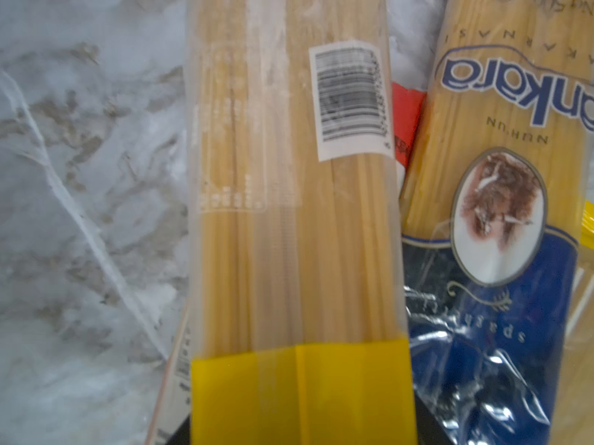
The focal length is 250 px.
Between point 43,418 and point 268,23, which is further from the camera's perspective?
point 43,418

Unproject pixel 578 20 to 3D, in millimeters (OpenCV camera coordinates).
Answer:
(137, -92, 117)

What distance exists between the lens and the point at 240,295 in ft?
0.210

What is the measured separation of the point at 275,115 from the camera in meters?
0.082

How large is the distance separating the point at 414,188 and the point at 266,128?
0.069 metres

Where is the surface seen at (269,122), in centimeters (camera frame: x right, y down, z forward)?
(-0.8, -2.9, 8.1)

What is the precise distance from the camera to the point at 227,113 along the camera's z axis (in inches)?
3.24

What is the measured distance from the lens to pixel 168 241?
13.1 cm

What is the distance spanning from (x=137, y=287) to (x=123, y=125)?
0.078 meters

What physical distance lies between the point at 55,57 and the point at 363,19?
158 millimetres

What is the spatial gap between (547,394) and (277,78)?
151 millimetres

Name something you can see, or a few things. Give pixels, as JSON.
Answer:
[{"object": "yellow-ended clear plastic spaghetti packet", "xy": [301, 250]}]

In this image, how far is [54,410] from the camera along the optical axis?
0.121 m

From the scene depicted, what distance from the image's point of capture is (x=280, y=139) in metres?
0.079

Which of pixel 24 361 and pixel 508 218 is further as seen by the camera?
pixel 24 361

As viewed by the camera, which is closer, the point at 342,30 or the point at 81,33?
the point at 342,30

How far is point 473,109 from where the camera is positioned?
112 mm

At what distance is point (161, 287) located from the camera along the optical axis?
12.8cm
